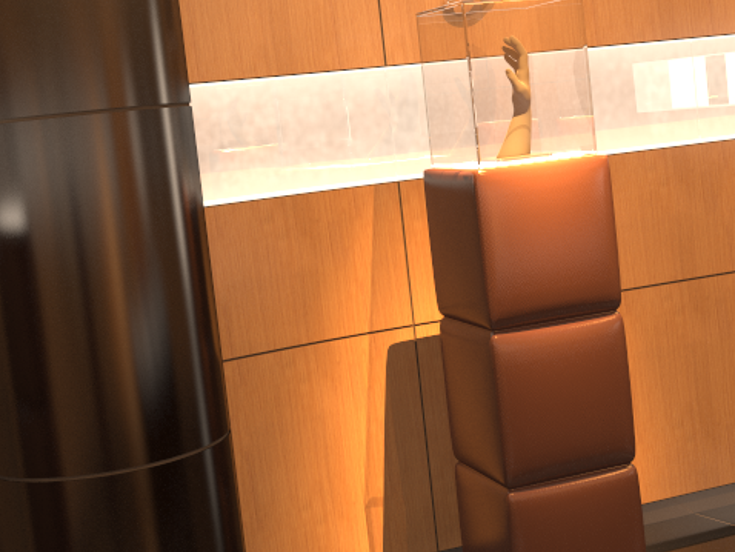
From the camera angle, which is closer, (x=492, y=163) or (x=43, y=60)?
(x=43, y=60)

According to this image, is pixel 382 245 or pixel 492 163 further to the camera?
pixel 382 245

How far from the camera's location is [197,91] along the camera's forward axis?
4481 millimetres

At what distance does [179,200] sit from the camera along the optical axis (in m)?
3.33

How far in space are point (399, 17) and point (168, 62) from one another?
1.59 metres

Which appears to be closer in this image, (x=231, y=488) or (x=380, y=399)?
(x=231, y=488)

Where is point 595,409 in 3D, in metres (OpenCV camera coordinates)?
(0.70, 0.41, 4.18)

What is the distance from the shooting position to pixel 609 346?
13.7 feet

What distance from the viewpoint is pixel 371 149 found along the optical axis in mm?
4750

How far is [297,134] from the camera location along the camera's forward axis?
15.3 feet

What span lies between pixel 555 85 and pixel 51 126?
63.8 inches

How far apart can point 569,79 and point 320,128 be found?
3.17ft

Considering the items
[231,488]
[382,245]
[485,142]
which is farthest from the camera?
[382,245]

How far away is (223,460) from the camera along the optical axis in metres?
3.46

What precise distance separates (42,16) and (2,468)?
1070mm

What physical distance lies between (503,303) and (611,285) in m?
0.36

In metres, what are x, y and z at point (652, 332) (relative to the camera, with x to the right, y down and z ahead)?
(1.09, 0.22, 5.15)

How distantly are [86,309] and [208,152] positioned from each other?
4.60 feet

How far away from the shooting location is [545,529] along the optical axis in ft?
13.7

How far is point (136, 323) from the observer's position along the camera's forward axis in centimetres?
324

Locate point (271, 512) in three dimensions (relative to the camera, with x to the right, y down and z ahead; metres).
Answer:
(-0.32, 0.80, 4.69)

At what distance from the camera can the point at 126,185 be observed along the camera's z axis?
3.21 meters

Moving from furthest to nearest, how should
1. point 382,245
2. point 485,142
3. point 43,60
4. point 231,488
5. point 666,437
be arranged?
point 666,437, point 382,245, point 485,142, point 231,488, point 43,60
